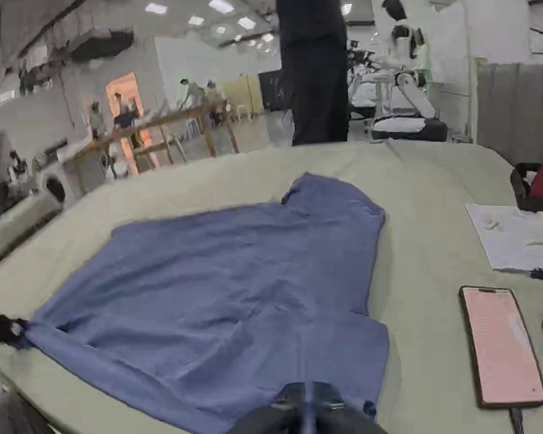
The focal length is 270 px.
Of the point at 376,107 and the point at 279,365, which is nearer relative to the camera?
the point at 279,365

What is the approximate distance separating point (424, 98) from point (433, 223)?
2331 mm

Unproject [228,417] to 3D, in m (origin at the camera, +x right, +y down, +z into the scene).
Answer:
(-0.046, 0.179, 0.200)

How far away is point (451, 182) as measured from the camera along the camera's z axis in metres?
0.563

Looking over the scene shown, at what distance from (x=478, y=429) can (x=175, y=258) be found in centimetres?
49.1

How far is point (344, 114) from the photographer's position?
1250 mm

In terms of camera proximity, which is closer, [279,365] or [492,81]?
[279,365]

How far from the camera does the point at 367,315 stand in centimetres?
27.4

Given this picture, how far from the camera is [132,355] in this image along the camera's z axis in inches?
11.09

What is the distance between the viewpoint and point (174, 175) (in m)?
1.161

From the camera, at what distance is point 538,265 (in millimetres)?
263

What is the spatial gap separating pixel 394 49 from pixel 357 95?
8.974ft

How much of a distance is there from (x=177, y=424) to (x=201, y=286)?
0.204 m

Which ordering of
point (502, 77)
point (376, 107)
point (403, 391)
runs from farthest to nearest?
1. point (376, 107)
2. point (502, 77)
3. point (403, 391)

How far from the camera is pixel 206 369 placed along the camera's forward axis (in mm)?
245

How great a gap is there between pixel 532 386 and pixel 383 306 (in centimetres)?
19.4

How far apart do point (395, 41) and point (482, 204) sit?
2214 mm

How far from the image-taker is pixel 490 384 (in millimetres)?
158

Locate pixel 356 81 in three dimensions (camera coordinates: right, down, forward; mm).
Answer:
(1403, -2476, 4369)

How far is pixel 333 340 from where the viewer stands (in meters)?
0.244

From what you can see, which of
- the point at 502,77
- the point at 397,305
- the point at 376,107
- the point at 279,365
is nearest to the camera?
the point at 279,365

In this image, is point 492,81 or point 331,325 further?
point 492,81

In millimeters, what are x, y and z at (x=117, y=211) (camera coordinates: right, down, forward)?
(-548, -41, 888)
